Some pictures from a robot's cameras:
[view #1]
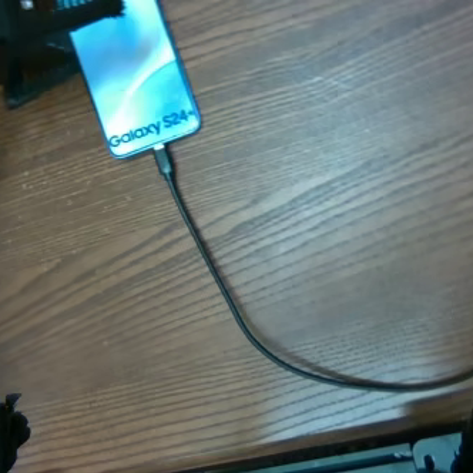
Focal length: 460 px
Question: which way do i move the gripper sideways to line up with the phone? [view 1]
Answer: Left.

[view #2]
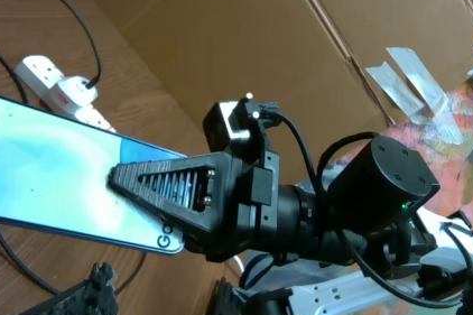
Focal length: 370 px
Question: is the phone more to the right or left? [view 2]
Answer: Left.

